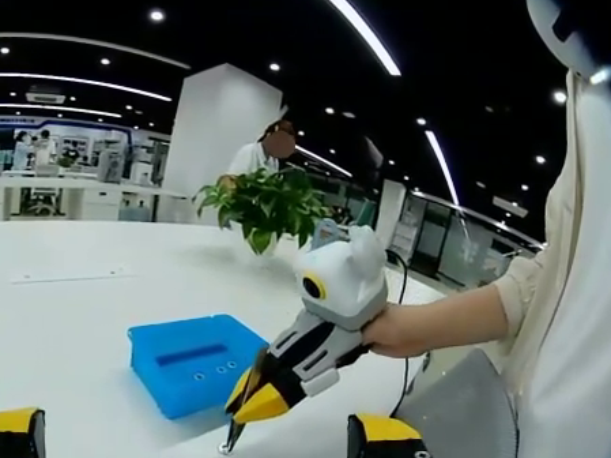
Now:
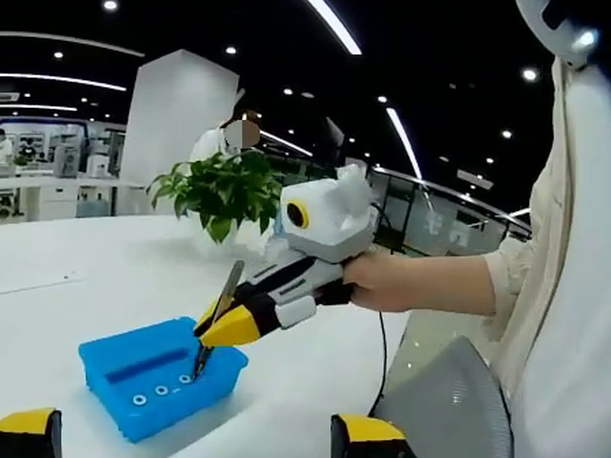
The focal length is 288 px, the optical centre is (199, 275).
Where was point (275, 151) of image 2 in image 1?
[316, 170]
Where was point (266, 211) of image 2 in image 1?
[305, 227]
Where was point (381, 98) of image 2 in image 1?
[420, 120]
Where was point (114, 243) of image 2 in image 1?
[158, 246]
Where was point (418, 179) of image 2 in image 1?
[455, 205]
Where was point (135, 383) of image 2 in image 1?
[176, 368]
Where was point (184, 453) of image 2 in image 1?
[216, 434]
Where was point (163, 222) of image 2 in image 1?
[206, 231]
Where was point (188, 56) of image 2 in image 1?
[233, 70]
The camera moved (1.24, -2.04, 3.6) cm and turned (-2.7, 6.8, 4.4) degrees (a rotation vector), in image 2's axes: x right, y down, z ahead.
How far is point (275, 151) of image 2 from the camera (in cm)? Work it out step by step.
Same point in image 1: (316, 170)
Lens distortion: too large to triangulate
Depth by eye ≈ 473.2 cm
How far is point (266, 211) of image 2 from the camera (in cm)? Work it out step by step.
Same point in image 1: (305, 227)
Lens distortion: too large to triangulate
Depth by eye ≈ 78.3 cm
